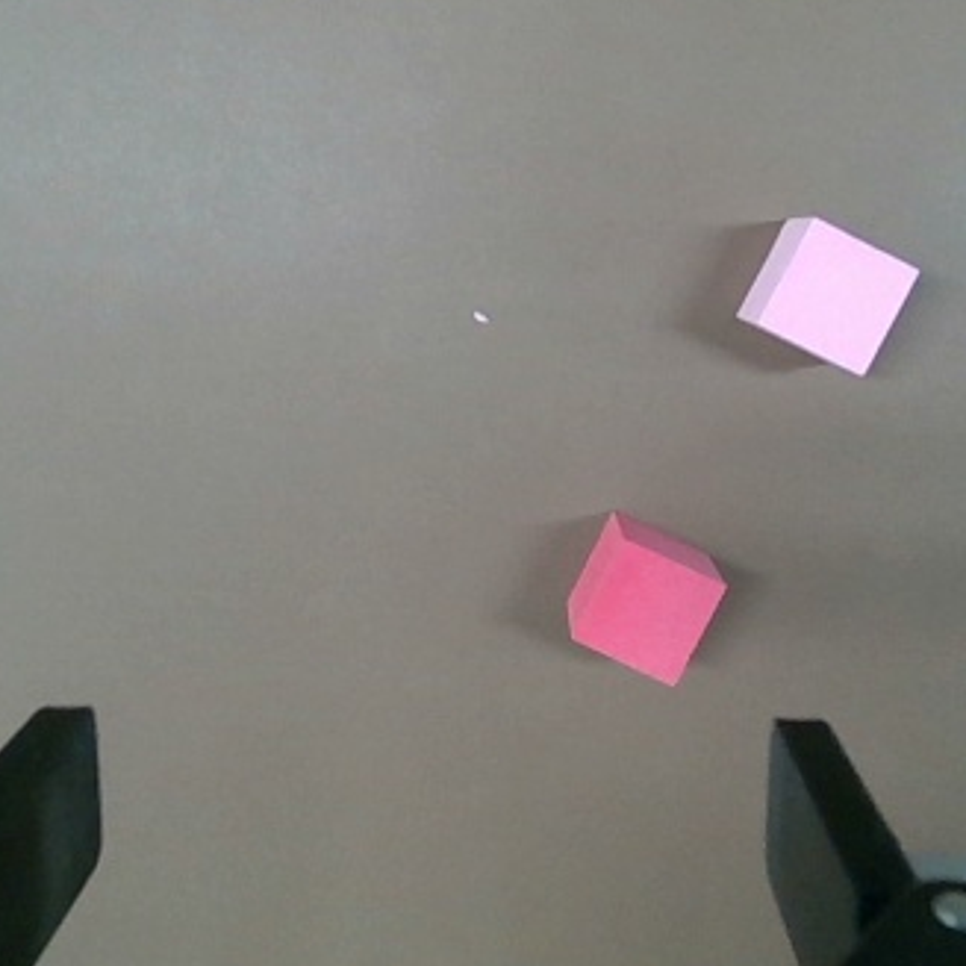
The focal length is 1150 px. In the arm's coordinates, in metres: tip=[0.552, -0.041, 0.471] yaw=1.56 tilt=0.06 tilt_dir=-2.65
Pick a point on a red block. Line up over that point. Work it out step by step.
Red block: at (646, 593)
Going straight down, the gripper lands at: (515, 426)
Gap right in the picture ≈ 0.067 m
Gap up in the picture ≈ -0.080 m
Picture right, in the arm's axes = (cos(yaw), sin(yaw)) = (cos(1.56), sin(1.56)) = (0.011, 1.000)
Picture up, in the arm's axes = (-sin(yaw), cos(yaw)) = (-1.000, 0.011)
Move = gap right × picture right + gap up × picture up = 0.067 × (0.011, 1.000) + (-0.080) × (-1.000, 0.011) = (0.081, 0.066) m
New position = tip + move = (0.552, -0.041) + (0.081, 0.066) = (0.633, 0.025) m
Distance to move = √(0.081² + 0.066²) = 0.104 m
Lined up before the move (within 0.02 m)? 0.104 ≥ 0.02, so no
